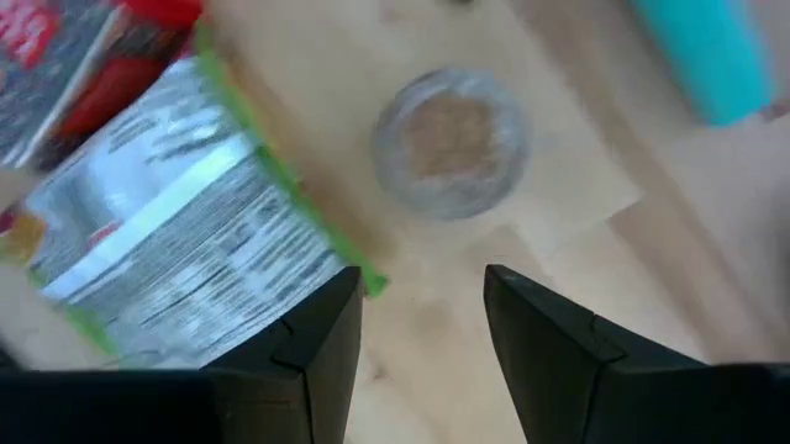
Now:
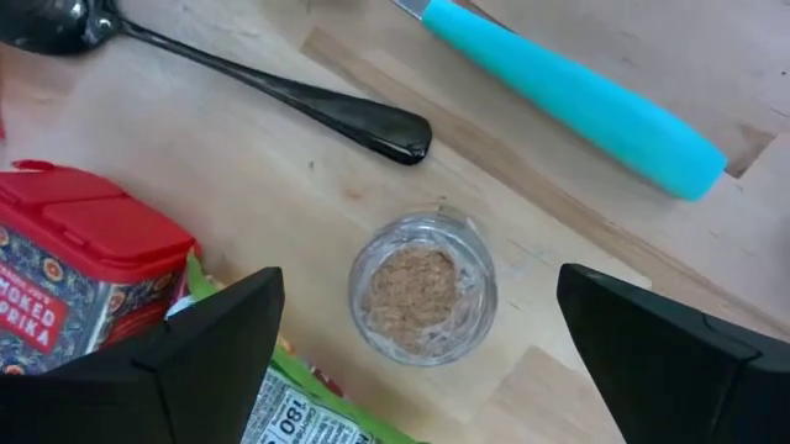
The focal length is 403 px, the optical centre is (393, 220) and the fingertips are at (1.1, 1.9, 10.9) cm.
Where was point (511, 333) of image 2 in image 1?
[500, 213]
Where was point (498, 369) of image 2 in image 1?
[468, 236]
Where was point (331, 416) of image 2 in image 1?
[307, 221]
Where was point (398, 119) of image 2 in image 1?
out of view
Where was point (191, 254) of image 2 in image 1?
[200, 21]
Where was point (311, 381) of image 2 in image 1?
[296, 185]
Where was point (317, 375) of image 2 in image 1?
[301, 185]
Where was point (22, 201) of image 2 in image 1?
out of view
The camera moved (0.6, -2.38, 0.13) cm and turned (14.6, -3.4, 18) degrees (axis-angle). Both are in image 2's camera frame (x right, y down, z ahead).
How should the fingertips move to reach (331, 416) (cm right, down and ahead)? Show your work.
Same point in image 1: (307, 221)
Lens distortion: small
Without the rotation = (307, 221) rotated by (-14.6, 3.4, -18) degrees = (349, 348)
Shift in y = 348 - 416 = -68 px
Pixels from centre = 348 - 220 = 128 px
Depth = (focal length * move down - pixels from centre * move ahead) / shift = (403 * (-2.38) - 128 * 0.13) / (-68) = (-959.14 - 16.64) / (-68) = -975.78 / (-68) = 14.3 cm
Right of the camera = (x - centre x) * depth / focal length = (331 - 393) * 14.3 / 403 = -2.2 cm
Down from the camera = (y - centre y) * depth / focal length = (416 - 220) * 14.3 / 403 = 7.0 cm
From the fingertips = (right, down, depth) - fingertips = (-2.2, 7.0, 14.3) - (1.1, 1.9, 10.9) = (-3.3, 5.1, 3.4) cm
Would closing now pinch that exact spot? no
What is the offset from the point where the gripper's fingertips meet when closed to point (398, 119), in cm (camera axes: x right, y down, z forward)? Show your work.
Same point in image 1: out of view, so can't triangulate
Depth by eye ≈ 14.7 cm
Right of the camera = (x - centre x) * depth / focal length = (398 - 393) * 14.7 / 403 = 0.2 cm
Down from the camera = (y - centre y) * depth / focal length = (119 - 220) * 14.7 / 403 = -3.7 cm
From the fingertips = (right, down, depth) - fingertips = (0.2, -3.7, 14.7) - (1.1, 1.9, 10.9) = (-0.9, -5.6, 3.8) cm
Would closing now pinch that exact spot? no
